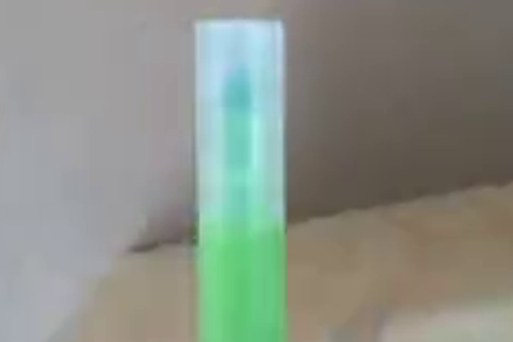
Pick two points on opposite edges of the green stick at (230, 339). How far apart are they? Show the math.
True size: about 1.6 cm
Edge pixels: (196, 339), (286, 339)
Size in the image = 286 - 196 = 90 px
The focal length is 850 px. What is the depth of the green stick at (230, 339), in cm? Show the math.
Depth = focal length * true size / size in the image = 850 * 1.6 / 90 = 15.1 cm
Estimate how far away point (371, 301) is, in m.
0.26
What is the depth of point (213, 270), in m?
0.15
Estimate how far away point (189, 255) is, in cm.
39.1
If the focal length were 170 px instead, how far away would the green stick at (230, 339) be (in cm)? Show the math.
Depth = focal length * true size / size in the image = 170 * 1.6 / 90 = 3.0 cm
